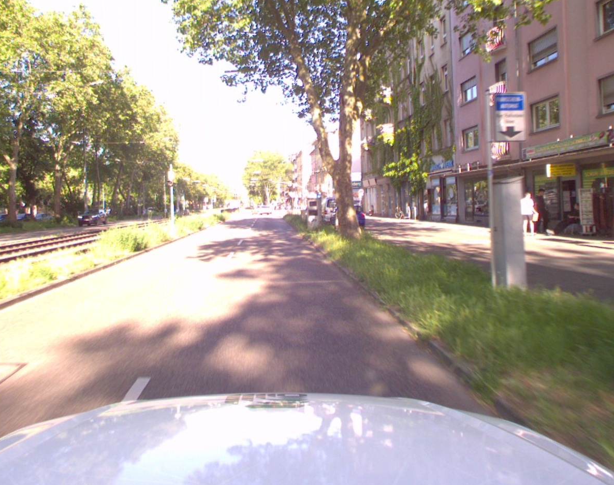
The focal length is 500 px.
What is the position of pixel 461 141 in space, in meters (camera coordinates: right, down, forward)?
(9.39, -6.22, 31.80)

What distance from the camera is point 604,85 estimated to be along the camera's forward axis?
1918 centimetres

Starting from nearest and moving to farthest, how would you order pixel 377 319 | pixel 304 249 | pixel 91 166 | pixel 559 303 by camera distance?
pixel 559 303
pixel 377 319
pixel 304 249
pixel 91 166

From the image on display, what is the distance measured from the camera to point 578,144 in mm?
20003

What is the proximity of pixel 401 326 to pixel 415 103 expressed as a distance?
3629 centimetres

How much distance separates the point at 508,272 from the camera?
1111cm

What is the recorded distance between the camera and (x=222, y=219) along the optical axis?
145 ft

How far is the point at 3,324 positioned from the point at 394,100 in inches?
1712

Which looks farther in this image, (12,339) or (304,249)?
(304,249)

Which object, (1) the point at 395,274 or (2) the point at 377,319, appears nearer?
(2) the point at 377,319

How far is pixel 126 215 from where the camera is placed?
77.4 m

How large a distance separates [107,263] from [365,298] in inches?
292

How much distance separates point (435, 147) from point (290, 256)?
25.1 meters

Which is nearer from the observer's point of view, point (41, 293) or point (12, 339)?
point (12, 339)

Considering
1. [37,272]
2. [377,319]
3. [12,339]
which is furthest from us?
[37,272]

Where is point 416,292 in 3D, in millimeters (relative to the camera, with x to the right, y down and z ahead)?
(1534, 697, 7535)

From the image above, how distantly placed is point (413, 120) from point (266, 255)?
28.5m

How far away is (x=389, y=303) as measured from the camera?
7.41 meters

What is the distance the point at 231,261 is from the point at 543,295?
9.00 m

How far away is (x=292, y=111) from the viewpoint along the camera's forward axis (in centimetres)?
2107

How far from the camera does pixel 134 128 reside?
4525 cm

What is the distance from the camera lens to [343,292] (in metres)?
8.98

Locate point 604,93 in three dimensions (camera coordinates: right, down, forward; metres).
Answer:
(10.77, -5.42, 19.17)
